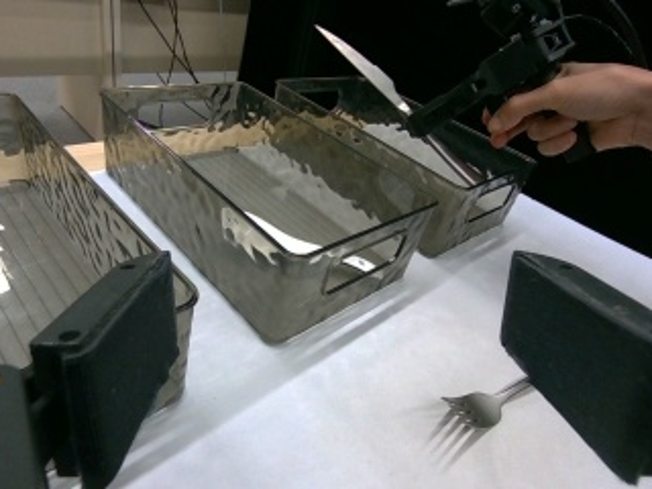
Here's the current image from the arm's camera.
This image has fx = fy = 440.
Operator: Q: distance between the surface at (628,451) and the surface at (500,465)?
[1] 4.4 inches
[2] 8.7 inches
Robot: 2
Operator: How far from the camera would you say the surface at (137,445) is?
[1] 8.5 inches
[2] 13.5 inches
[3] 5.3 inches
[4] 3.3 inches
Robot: 1
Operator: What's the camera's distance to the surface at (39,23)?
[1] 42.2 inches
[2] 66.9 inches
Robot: 1
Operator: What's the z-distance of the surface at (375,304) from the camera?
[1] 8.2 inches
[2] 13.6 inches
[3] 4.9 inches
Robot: 2
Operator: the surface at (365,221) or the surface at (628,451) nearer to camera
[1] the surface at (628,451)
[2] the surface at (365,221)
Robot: 1
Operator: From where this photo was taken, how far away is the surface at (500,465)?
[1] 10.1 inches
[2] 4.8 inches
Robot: 1
